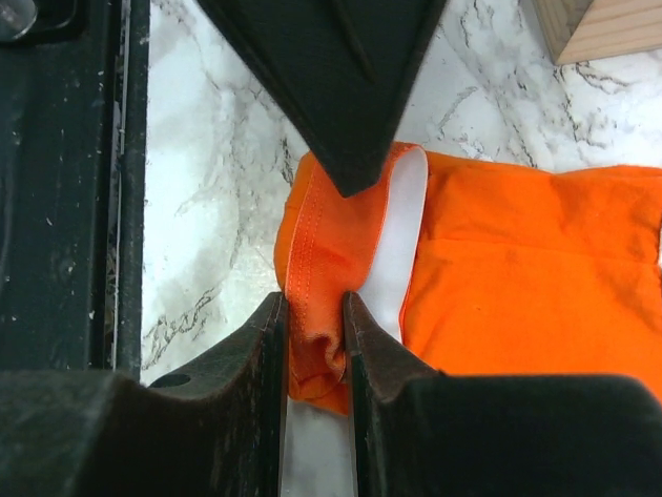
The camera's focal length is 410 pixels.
Question: Does point (x=540, y=299) or point (x=378, y=450) sit farther from the camera?
Answer: point (x=540, y=299)

Question: Based on this photo, what's the distance between the orange underwear at (x=520, y=267) and point (x=540, y=299)?
Answer: 1.3 cm

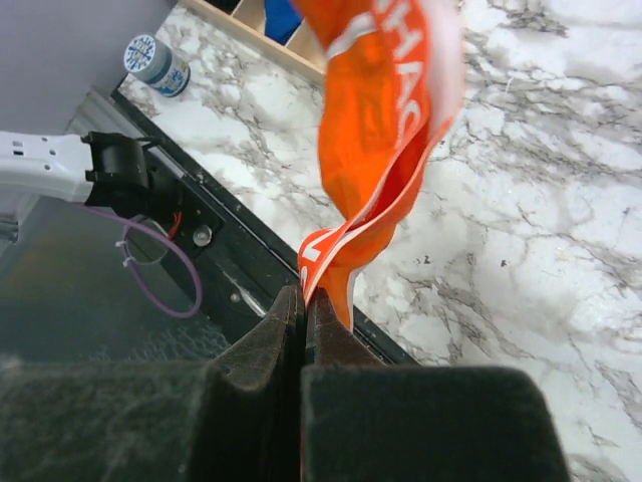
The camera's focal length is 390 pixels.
Question: Does point (x=140, y=327) or the orange underwear at (x=386, y=121) sit farther from the camera?
Answer: point (x=140, y=327)

Question: Based on this photo, what's the distance between point (x=116, y=202) and the orange underwear at (x=386, y=121)?
Answer: 40.6 cm

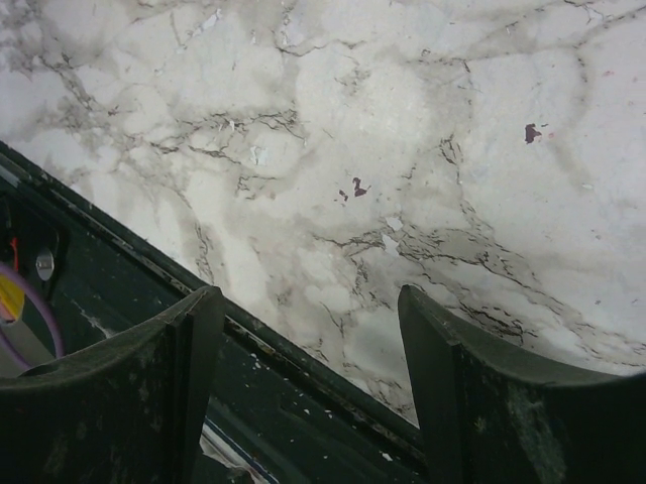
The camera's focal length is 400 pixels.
Question: Does point (x=231, y=410) or the black rail at (x=121, y=292) sit farther from the camera?
Answer: the black rail at (x=121, y=292)

Question: Based on this photo, what's the distance between the black rail at (x=121, y=292) and point (x=92, y=418)?
Answer: 26.5 cm

